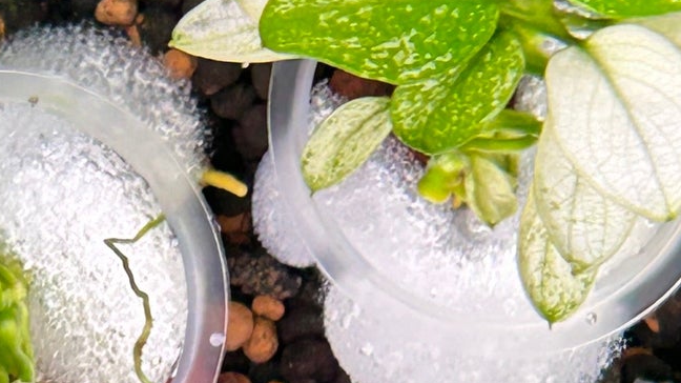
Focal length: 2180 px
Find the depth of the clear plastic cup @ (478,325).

About 24.3 centimeters

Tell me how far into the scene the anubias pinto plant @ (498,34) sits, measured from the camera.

About 19.2 centimeters

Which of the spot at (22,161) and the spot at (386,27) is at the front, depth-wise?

The spot at (386,27)

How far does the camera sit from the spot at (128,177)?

About 24.7 centimeters

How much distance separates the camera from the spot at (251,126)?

About 25.5 centimeters

